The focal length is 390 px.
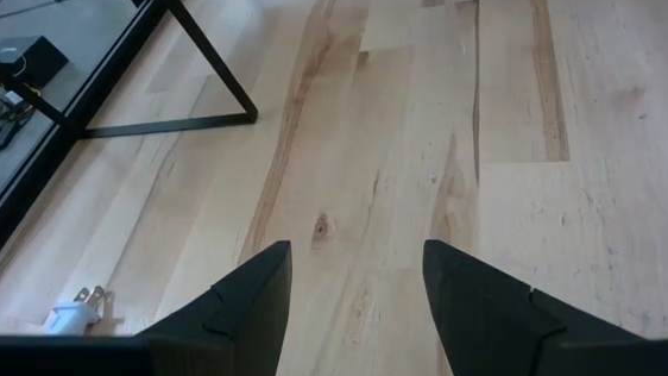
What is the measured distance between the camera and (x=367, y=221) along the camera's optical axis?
0.212m

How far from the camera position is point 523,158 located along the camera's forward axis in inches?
8.06

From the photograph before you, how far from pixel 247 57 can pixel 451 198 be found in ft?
0.769

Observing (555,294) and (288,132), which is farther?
(288,132)

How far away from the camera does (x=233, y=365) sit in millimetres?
58

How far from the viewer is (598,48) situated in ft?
0.754

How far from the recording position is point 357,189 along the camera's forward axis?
22.7cm

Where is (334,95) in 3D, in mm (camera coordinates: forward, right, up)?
(280, 0, 67)

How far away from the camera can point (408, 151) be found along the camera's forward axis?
0.231 meters

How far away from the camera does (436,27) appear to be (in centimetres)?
28.7

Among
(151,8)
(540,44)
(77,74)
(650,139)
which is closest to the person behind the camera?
(650,139)

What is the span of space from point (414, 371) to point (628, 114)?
0.553 feet

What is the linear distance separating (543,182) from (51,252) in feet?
1.087

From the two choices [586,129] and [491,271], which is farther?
[586,129]

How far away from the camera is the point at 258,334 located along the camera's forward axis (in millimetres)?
72

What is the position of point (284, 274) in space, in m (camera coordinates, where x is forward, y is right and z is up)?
(0.092, -0.012, -0.021)

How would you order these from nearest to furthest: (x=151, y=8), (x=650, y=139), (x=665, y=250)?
(x=665, y=250), (x=650, y=139), (x=151, y=8)

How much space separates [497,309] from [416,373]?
0.108 meters

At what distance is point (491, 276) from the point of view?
0.082 meters

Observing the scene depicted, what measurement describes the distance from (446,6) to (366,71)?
0.085 metres

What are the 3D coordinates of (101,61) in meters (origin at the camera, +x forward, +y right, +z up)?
(0.404, -0.250, 0.136)

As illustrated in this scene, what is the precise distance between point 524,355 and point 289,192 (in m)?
0.190

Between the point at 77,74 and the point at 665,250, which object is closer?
the point at 665,250
